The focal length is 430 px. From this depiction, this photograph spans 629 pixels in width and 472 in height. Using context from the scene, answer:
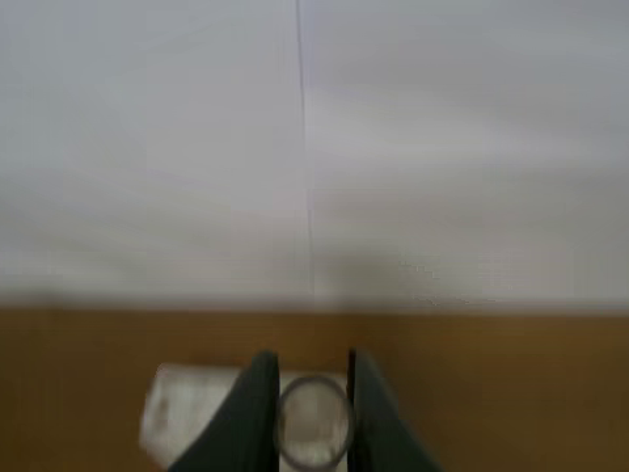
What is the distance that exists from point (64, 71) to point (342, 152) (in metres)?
0.23

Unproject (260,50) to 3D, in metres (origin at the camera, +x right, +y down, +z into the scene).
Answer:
(-0.040, -0.138, 0.319)

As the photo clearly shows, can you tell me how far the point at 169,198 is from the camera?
0.43 m

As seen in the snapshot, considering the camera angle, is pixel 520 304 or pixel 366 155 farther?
pixel 520 304

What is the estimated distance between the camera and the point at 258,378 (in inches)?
3.25

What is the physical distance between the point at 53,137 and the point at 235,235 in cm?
19.2

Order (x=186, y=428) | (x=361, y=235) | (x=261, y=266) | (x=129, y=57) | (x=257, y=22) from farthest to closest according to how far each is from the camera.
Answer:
(x=261, y=266)
(x=361, y=235)
(x=186, y=428)
(x=129, y=57)
(x=257, y=22)

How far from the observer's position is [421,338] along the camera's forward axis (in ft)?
1.64

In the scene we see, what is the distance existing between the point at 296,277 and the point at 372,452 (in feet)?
1.48

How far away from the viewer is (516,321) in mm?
508

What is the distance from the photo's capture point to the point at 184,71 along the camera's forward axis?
33.5 cm

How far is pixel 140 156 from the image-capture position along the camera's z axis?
1.301ft

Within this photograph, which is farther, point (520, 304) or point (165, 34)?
point (520, 304)

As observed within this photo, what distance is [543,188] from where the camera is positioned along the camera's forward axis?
0.39 m

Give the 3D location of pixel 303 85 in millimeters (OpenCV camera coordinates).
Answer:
(-9, -118, 337)

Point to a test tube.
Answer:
(312,422)

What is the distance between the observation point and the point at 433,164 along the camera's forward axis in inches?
15.05

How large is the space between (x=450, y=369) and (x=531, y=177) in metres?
0.22
